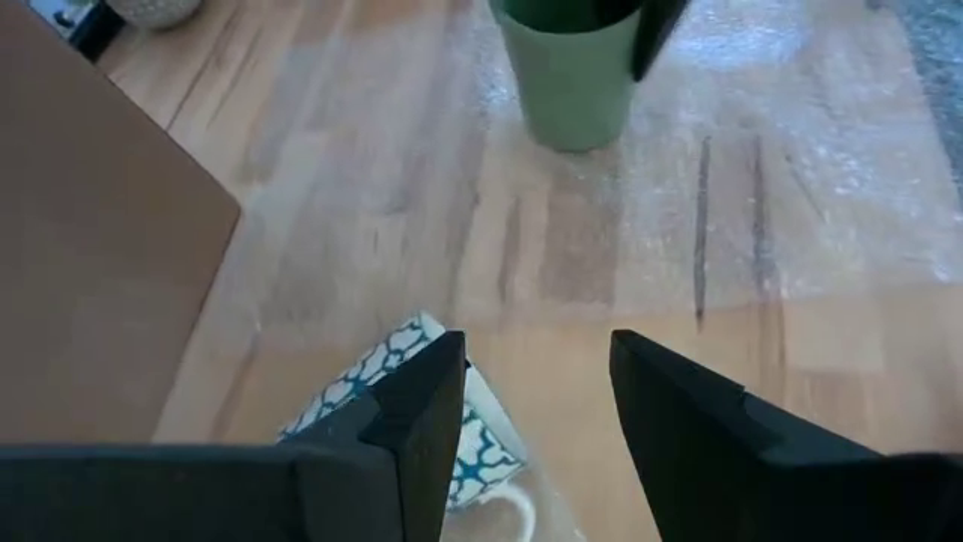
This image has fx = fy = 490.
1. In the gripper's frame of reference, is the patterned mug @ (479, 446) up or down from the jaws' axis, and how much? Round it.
7 centimetres down
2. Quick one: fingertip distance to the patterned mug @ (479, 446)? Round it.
9 centimetres
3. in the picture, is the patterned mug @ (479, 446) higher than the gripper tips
no
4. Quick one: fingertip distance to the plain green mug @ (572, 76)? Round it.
22 centimetres
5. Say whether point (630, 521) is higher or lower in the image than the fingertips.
lower
